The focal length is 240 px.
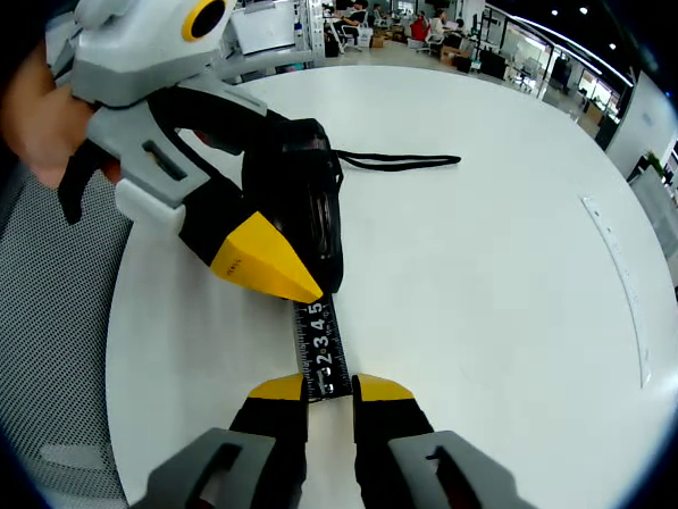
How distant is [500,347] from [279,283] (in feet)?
0.465

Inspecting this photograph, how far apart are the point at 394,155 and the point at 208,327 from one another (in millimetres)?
210

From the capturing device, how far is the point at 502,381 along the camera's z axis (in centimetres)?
11.1

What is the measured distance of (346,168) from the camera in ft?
0.680

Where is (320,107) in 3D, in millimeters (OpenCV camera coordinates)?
(-23, -200, 281)

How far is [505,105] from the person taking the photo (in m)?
0.344

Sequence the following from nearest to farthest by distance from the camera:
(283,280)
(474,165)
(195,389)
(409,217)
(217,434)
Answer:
(217,434) < (283,280) < (195,389) < (409,217) < (474,165)

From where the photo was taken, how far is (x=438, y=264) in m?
0.156

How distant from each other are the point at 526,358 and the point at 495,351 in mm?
30

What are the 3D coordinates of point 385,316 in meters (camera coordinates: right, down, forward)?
(0.028, 0.037, 0.139)

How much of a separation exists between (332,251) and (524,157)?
315mm

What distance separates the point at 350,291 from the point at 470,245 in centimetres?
9.9

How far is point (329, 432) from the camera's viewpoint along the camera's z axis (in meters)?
0.104

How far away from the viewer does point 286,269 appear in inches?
3.64

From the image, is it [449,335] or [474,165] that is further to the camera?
[474,165]

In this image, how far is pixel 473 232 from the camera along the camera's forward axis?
169 mm

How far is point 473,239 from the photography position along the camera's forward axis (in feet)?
0.546

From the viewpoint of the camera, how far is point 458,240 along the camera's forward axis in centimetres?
16.6

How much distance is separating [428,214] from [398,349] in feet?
0.350

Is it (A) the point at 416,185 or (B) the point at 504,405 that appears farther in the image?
(A) the point at 416,185

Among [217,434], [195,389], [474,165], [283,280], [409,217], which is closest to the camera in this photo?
[217,434]

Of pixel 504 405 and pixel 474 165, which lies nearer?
pixel 504 405

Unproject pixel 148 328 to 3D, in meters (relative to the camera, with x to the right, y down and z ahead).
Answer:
(-0.145, 0.055, 0.133)
